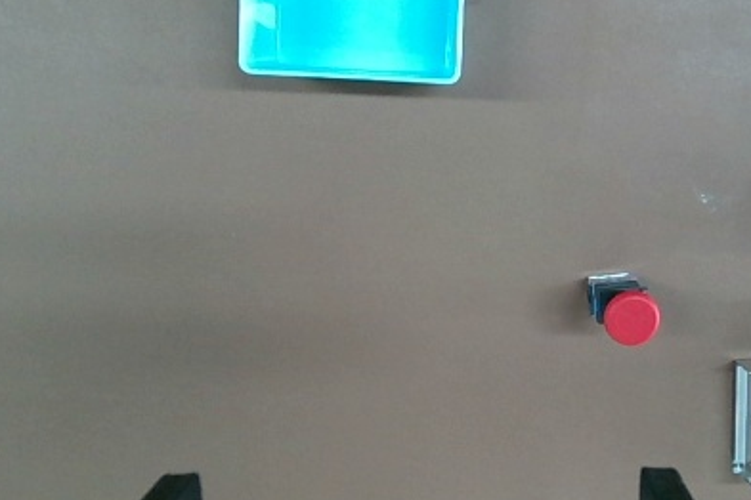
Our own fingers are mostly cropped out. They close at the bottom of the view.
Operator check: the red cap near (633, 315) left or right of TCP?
right
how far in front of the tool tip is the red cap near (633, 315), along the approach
about 34.2 centimetres
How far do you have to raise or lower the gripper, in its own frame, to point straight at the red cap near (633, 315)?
4.2 centimetres down
